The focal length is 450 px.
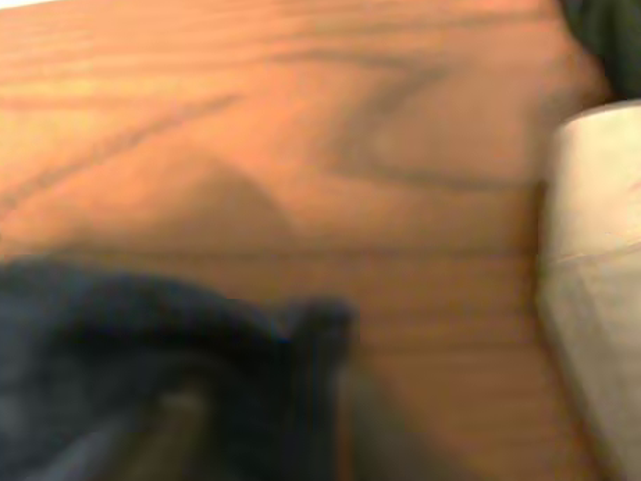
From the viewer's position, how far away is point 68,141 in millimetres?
156

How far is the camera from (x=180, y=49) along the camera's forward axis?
0.168m

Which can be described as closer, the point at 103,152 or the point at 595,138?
the point at 595,138

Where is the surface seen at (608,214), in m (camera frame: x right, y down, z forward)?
(0.072, -0.007, 0.122)

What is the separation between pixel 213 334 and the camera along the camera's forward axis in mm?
126

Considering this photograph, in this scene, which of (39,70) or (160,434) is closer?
(160,434)

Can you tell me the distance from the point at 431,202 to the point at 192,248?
0.253 ft

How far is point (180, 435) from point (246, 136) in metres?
0.103

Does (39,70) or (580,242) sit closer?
(580,242)

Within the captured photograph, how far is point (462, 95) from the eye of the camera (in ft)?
0.522

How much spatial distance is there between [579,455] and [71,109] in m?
0.194

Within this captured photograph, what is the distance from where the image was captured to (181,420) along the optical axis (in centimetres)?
8.2

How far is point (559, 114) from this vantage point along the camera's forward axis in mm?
156

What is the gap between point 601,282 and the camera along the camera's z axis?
120mm

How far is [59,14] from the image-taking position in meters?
0.176

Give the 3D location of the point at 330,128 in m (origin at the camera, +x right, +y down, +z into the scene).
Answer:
(0.003, -0.038, 0.156)

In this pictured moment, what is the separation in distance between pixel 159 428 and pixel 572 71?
0.549 feet

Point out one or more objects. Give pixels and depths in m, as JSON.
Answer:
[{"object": "beige garment", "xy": [633, 267], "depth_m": 0.119}, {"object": "shorts", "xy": [64, 363], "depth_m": 0.126}]
